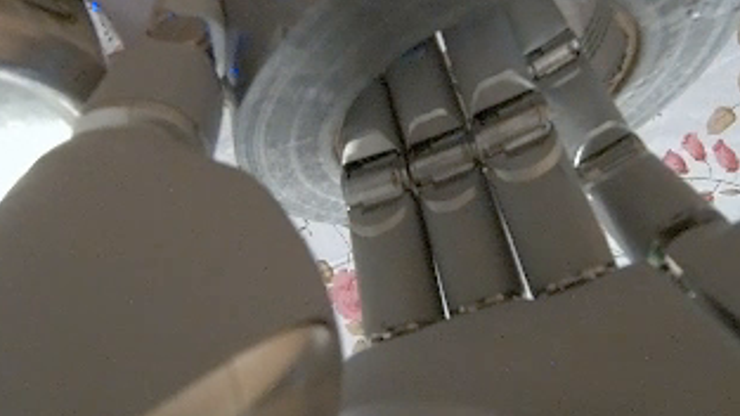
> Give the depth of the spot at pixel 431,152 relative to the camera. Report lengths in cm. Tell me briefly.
Estimated at 10.3 cm.
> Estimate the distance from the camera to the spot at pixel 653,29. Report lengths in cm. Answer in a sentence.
Its depth is about 10.7 cm.
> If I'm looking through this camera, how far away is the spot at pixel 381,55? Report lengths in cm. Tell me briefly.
About 9.7 cm from the camera.
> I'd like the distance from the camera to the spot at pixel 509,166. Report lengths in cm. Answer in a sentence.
The depth is 9.6 cm.
